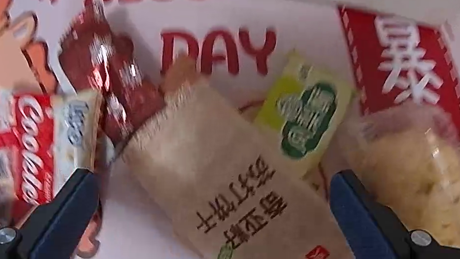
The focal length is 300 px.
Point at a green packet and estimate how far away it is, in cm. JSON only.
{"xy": [303, 115], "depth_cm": 14.5}
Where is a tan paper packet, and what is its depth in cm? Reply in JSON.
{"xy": [237, 200], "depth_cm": 12.3}
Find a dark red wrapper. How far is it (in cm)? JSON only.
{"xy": [109, 71], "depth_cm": 15.4}
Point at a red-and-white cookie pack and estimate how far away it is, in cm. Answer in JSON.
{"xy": [14, 145], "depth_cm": 14.1}
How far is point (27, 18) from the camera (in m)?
0.194
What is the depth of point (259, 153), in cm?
12.7
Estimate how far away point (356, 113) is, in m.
0.162
